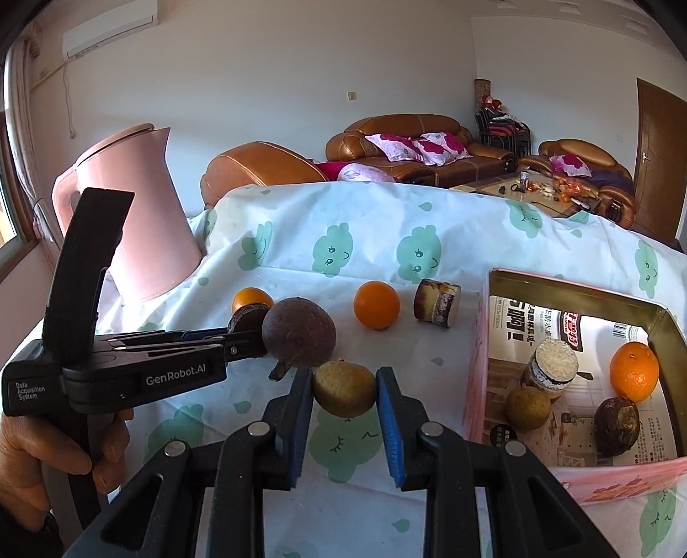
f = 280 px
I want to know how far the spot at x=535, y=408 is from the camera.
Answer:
The range from the camera to the spot at x=535, y=408 is 115 mm.
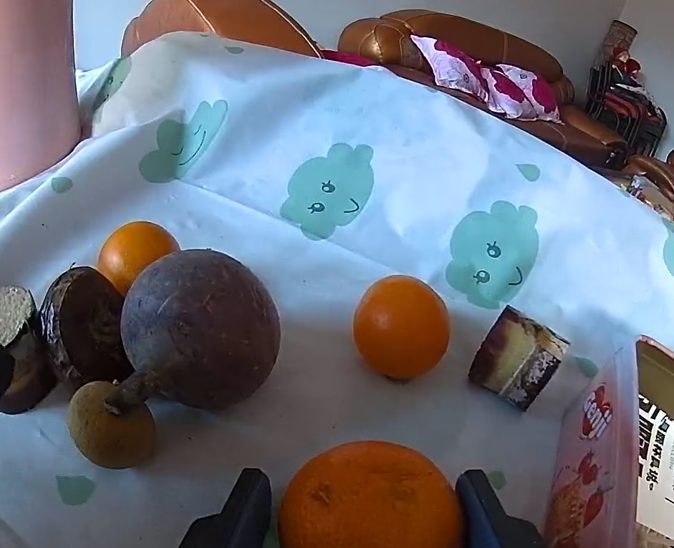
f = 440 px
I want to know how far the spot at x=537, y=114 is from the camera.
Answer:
The range from the camera to the spot at x=537, y=114 is 2488 mm.
